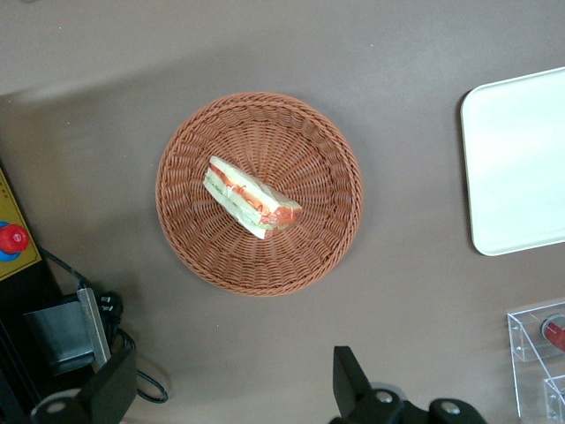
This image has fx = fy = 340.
Tell me the depth offset from the sandwich near x=250, y=198 to the basket near x=308, y=255.
[A] 21.6 cm [B] 10.4 cm [C] 44.9 cm [D] 5.0 cm
B
distance camera point x=506, y=391
[A] 62.1 cm [B] 108.0 cm [C] 35.7 cm [D] 187.9 cm
A
What is the distance between the camera and point x=115, y=23?
[A] 48.2 cm [B] 7.7 cm [C] 14.1 cm [D] 26.1 cm
A
Could you tell me how far apart the sandwich near x=250, y=198 and the basket near x=308, y=255 really are?
[A] 27.1 cm [B] 15.5 cm
B
Point x=301, y=302 — depth?
[A] 8.6 cm [B] 30.8 cm [C] 16.3 cm [D] 58.1 cm
D
